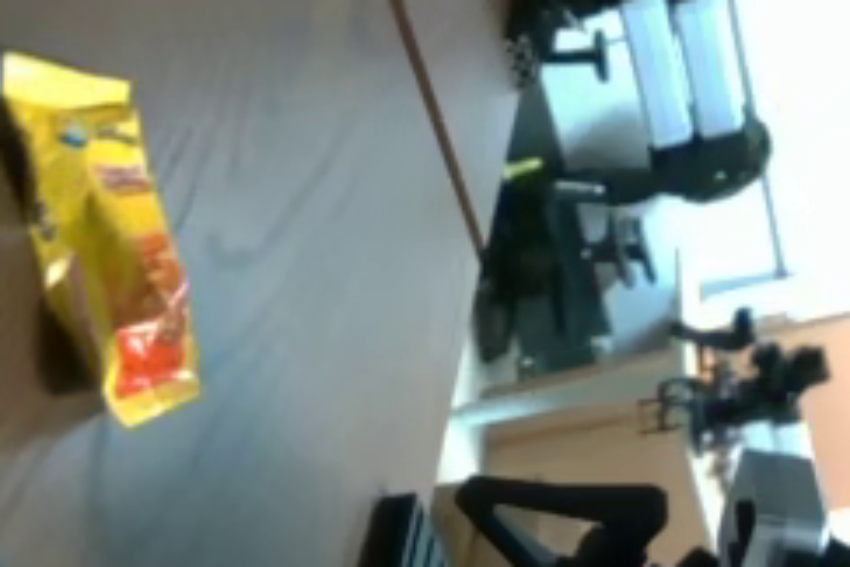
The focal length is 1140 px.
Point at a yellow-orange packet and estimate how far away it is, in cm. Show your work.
Position in the image: (113, 281)
Endpoints: (49, 65), (153, 414)
Size in the image = sqrt((153 - 49)^2 + (414 - 65)^2) = 364 px
Actual size: about 12.2 cm
Depth = focal length * actual size / size in the image = 1140 * 12.2 / 364 = 38.2 cm
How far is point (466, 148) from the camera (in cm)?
97.1
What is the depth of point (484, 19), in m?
1.115
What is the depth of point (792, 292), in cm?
370.9
